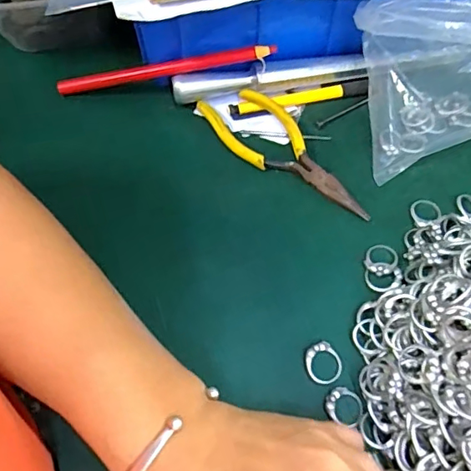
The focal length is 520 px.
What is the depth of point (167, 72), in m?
0.370
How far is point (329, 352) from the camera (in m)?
0.304
